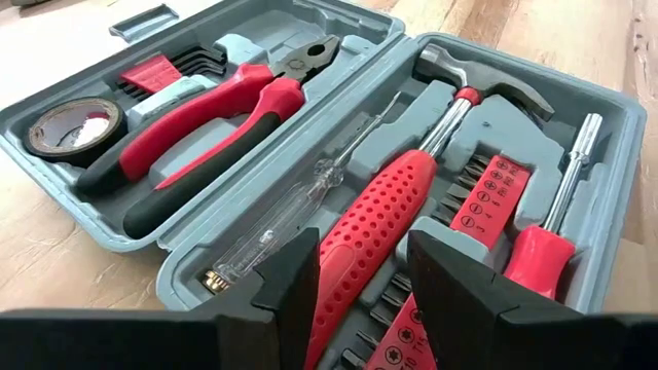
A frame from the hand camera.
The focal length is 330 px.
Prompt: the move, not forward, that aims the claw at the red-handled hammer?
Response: 2.5 centimeters right; 1.1 centimeters up

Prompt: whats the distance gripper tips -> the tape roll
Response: 15.6 centimeters

